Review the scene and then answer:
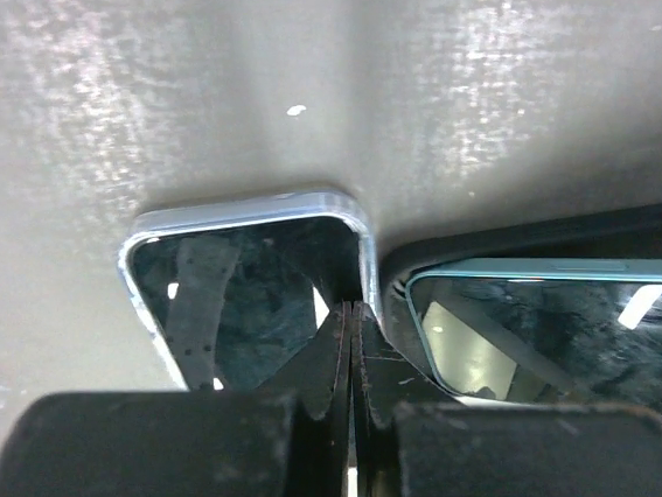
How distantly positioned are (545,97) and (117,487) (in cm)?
13.4

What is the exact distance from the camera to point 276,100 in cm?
12.0

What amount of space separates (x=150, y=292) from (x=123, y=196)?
0.097 ft

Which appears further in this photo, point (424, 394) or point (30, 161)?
point (30, 161)

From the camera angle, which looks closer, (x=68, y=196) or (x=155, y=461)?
(x=155, y=461)

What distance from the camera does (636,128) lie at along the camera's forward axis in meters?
0.13

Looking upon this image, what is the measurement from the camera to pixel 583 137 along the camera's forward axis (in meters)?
0.13

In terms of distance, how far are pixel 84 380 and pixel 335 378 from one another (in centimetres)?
13.5

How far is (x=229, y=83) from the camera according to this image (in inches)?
4.61

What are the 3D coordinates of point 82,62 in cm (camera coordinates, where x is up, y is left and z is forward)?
(4.5, 6.0, 11.2)

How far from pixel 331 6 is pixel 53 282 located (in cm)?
11.9

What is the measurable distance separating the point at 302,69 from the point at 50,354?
13.6 centimetres

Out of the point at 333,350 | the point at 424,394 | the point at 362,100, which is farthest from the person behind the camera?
the point at 362,100

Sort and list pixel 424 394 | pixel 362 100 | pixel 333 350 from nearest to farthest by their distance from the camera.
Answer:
pixel 424 394
pixel 333 350
pixel 362 100

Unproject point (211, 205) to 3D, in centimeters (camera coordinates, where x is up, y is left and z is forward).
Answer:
(1.2, 3.4, 13.1)

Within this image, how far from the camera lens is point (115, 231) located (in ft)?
0.46

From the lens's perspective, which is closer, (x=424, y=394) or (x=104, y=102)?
(x=424, y=394)

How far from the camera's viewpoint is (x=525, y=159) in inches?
5.34

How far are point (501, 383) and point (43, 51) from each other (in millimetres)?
170

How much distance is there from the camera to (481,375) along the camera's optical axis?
16.4 cm

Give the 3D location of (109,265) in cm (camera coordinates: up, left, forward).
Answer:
(-0.5, 7.0, 14.6)

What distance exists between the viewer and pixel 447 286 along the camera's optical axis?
0.14 meters

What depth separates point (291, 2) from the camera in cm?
10.7
